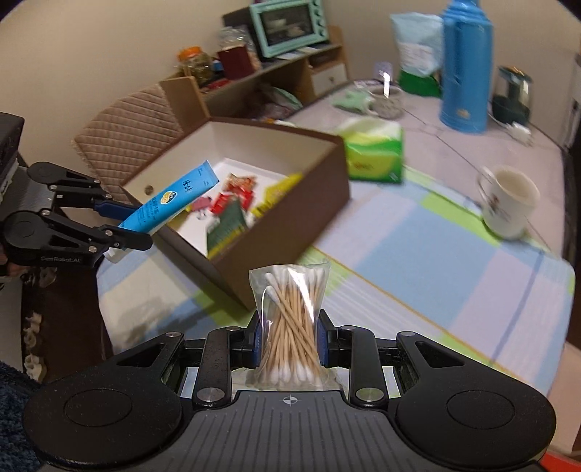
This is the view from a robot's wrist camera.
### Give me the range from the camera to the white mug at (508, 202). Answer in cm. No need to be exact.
The white mug at (508, 202) sits about 28 centimeters away.

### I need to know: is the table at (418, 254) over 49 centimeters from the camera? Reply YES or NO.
NO

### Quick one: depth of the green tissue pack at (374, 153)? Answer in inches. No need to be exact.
Around 16 inches.

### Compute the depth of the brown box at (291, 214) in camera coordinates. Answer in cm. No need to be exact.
Somewhere near 33 centimeters.

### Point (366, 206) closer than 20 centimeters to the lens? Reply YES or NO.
NO

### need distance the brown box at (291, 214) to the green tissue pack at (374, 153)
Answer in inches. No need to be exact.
Looks like 8 inches.

